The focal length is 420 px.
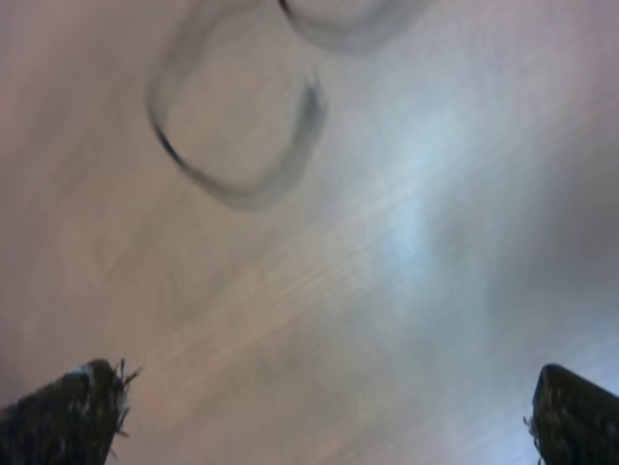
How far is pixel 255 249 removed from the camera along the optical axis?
367 mm

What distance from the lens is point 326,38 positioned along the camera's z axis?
316mm

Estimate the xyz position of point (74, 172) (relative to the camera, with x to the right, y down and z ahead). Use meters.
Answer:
(-0.242, -0.062, 0.442)

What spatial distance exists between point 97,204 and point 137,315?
12.0 centimetres

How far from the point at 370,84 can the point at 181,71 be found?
174 millimetres

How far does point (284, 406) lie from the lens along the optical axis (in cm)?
37.7

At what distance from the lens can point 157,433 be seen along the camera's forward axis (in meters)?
0.45

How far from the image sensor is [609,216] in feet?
0.84

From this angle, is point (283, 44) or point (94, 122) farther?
point (94, 122)

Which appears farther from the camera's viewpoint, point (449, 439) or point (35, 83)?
point (35, 83)

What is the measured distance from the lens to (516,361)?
0.957 ft

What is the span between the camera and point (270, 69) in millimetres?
339

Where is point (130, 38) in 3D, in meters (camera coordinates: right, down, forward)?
(-0.163, -0.178, 0.390)

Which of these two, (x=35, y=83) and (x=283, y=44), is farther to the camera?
(x=35, y=83)

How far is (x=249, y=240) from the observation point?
368mm

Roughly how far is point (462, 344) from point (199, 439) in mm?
281

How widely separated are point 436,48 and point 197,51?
0.20 meters
